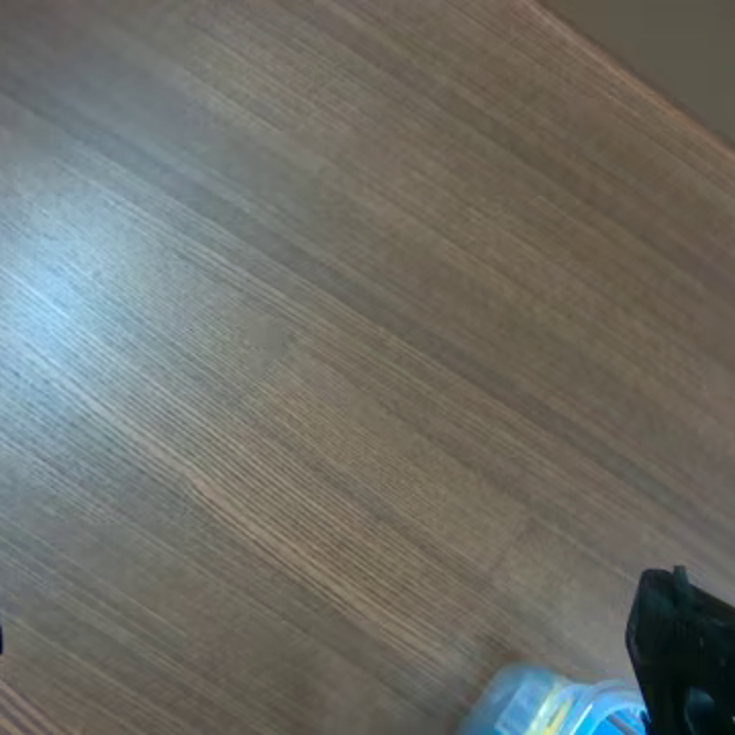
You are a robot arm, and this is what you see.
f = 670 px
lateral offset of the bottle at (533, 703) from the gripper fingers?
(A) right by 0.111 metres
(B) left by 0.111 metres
A

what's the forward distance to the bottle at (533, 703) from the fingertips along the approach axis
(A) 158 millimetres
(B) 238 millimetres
A

